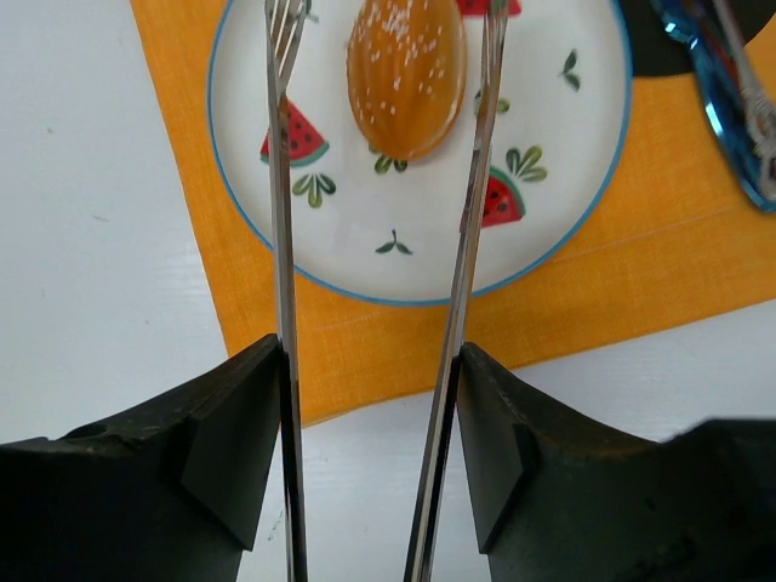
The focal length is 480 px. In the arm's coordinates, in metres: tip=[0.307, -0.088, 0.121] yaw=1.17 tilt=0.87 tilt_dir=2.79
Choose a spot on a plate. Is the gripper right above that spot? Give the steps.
Plate: at (376, 217)
Where the gripper would land: (388, 324)
Gap right in the picture ≈ -0.006 m
Gap up in the picture ≈ 0.055 m
Picture right, in the arm's axes = (cos(yaw), sin(yaw)) = (cos(1.17), sin(1.17)) = (0.390, 0.921)
Picture up, in the arm's axes = (-sin(yaw), cos(yaw)) = (-0.921, 0.390)
Move = gap right × picture right + gap up × picture up = -0.006 × (0.390, 0.921) + 0.055 × (-0.921, 0.390) = (-0.053, 0.016) m
Target = tip + move = (0.307, -0.088) + (-0.053, 0.016) = (0.254, -0.072) m
Length of the move = √((-0.053)² + 0.016²) = 0.055 m
Lined up (within 0.02 m)? 0.055 ≥ 0.02, so no
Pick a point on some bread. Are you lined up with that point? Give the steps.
Bread: at (408, 43)
Where the gripper would land: (388, 324)
Gap right in the picture ≈ 0.011 m
Gap up in the picture ≈ 0.121 m
Picture right, in the arm's axes = (cos(yaw), sin(yaw)) = (cos(1.17), sin(1.17)) = (0.390, 0.921)
Picture up, in the arm's axes = (-sin(yaw), cos(yaw)) = (-0.921, 0.390)
Move = gap right × picture right + gap up × picture up = 0.011 × (0.390, 0.921) + 0.121 × (-0.921, 0.390) = (-0.107, 0.057) m
Target = tip + move = (0.307, -0.088) + (-0.107, 0.057) = (0.200, -0.031) m
Length of the move = √((-0.107)² + 0.057²) = 0.121 m
Lined up (within 0.02 m)? 0.121 ≥ 0.02, so no
